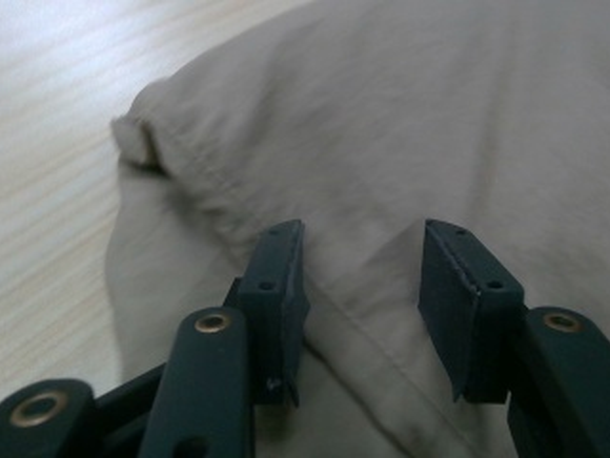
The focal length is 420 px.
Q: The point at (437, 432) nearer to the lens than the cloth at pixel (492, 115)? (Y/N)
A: Y
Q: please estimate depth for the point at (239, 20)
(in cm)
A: 17.8 cm
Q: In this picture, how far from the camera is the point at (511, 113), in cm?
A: 15.5 cm
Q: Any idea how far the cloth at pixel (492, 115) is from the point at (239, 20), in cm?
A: 11.2 cm
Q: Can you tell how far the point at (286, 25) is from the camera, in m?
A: 0.162 m
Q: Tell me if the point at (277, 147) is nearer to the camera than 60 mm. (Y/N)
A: N
